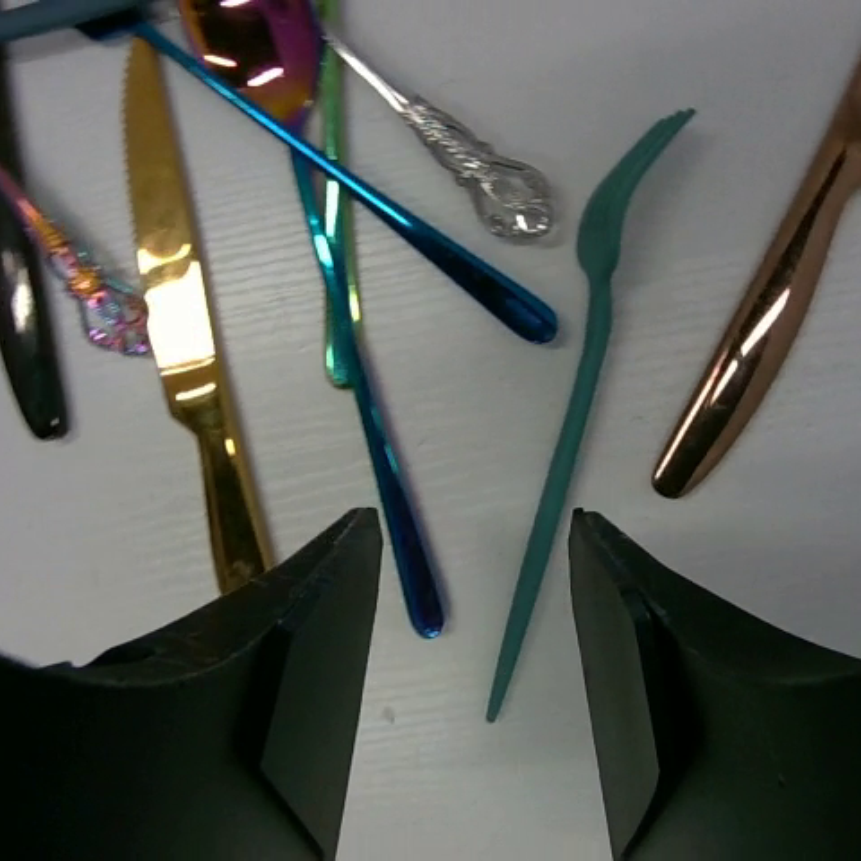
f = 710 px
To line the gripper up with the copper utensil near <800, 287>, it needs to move 8.7 centimeters to the right.
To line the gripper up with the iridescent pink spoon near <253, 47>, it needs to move 5.9 centimeters to the left.
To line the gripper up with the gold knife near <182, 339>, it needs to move 8.7 centimeters to the left.
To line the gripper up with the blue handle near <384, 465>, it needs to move 2.5 centimeters to the left.
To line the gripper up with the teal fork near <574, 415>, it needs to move 2.9 centimeters to the right.
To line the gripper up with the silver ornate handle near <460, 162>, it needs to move 0.4 centimeters to the left.
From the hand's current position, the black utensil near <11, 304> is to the left.
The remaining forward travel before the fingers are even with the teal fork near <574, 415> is 5.1 centimeters.
